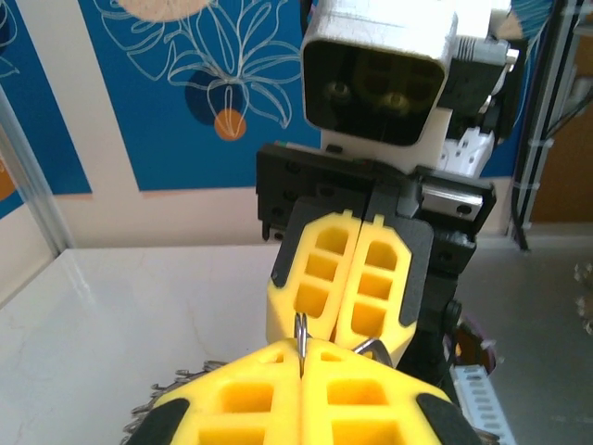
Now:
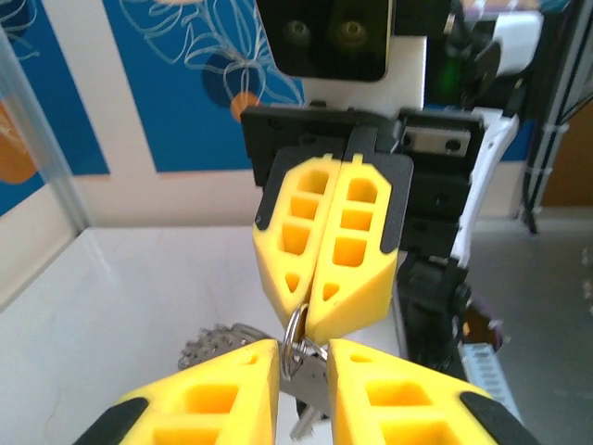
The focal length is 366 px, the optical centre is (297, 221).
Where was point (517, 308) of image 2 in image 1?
[510, 327]
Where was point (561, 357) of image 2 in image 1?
[558, 379]
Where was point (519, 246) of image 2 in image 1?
[510, 262]
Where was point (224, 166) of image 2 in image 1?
[209, 184]
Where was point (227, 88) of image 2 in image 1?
[210, 105]
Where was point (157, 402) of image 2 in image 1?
on the gripper
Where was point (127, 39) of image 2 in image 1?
[109, 57]
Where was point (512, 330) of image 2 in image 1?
[506, 351]
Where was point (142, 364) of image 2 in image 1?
[115, 393]
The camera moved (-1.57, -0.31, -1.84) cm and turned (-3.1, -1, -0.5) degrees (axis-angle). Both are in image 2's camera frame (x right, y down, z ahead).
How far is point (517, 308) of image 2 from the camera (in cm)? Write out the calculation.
Match in image 1: (510, 327)
Lens distortion: small
Without the rotation = (510, 327) rotated by (3.1, 1, 0.5) degrees = (515, 309)
Shift in x = 515 - 517 = -2 px, too small to triangulate
Estimated depth: about 56.9 cm
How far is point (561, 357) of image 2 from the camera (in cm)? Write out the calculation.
Match in image 1: (558, 379)
Lens distortion: small
Without the rotation = (558, 379) rotated by (3.1, 1, 0.5) degrees = (561, 360)
Shift in y = 360 - 357 = 3 px, too small to triangulate
Estimated depth: about 49.4 cm
